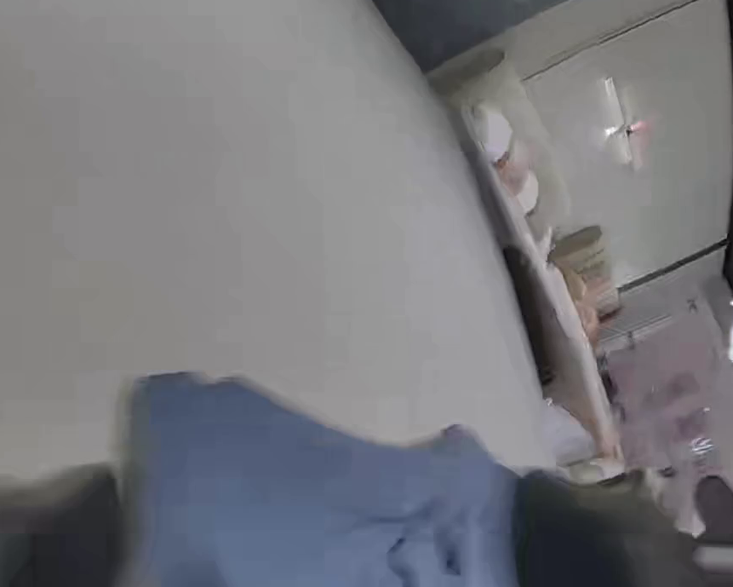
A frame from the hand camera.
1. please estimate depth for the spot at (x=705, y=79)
~317.1cm
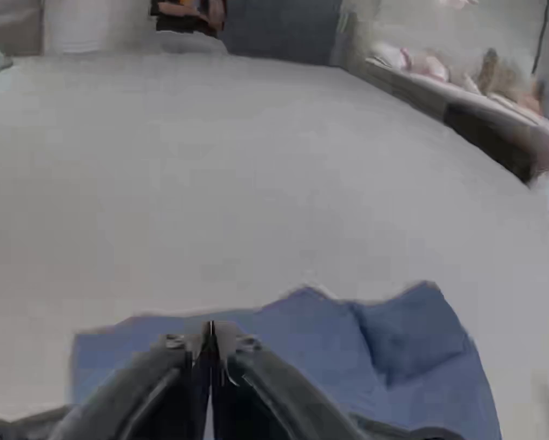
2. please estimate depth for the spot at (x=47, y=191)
~27.0cm
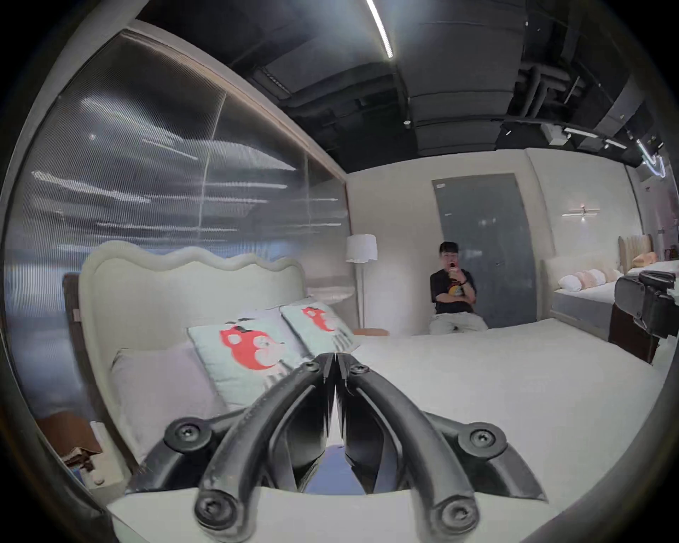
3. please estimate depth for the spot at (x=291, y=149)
~185.1cm
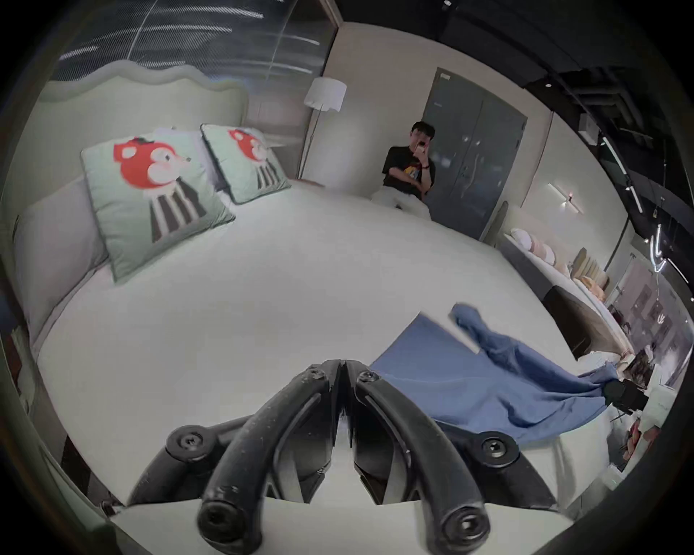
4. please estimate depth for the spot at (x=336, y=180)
~254.5cm
